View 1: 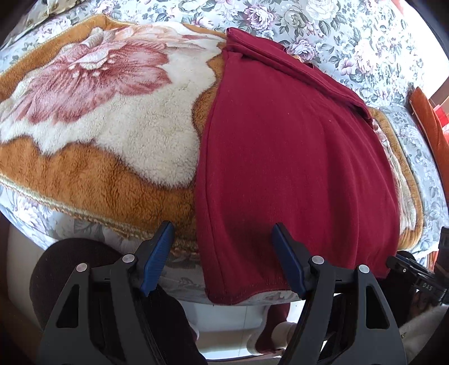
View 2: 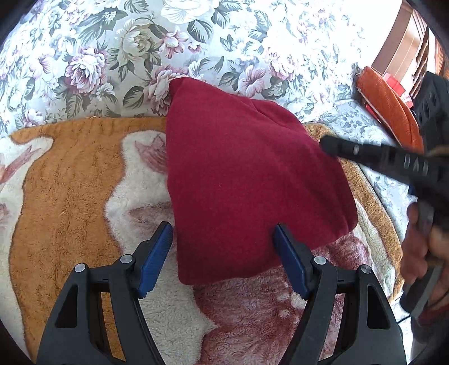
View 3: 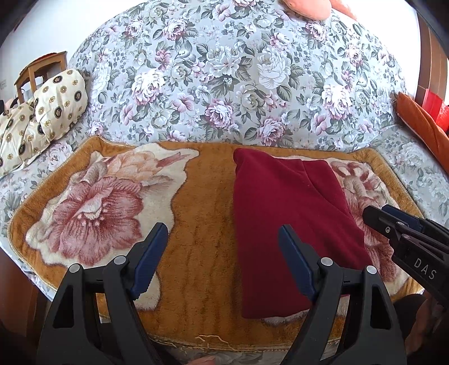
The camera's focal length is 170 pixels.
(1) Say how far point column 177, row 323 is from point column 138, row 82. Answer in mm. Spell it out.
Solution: Six hundred twenty-three millimetres
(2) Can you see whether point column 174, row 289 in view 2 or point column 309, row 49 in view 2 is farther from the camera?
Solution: Point column 309, row 49 in view 2
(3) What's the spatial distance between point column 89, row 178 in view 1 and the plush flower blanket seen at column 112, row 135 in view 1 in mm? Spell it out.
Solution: Forty millimetres
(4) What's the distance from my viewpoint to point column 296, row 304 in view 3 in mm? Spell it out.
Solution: One hundred thirty millimetres
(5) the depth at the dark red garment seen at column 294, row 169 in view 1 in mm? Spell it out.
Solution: One hundred forty-eight millimetres
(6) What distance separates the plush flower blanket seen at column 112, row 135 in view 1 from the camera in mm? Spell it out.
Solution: One hundred eighteen millimetres
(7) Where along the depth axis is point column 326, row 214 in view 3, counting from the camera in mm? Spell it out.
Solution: Two hundred four millimetres
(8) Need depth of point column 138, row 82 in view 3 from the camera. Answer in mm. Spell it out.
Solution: Four hundred forty-eight millimetres
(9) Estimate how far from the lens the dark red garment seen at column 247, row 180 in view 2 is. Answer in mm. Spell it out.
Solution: One hundred twenty-nine millimetres
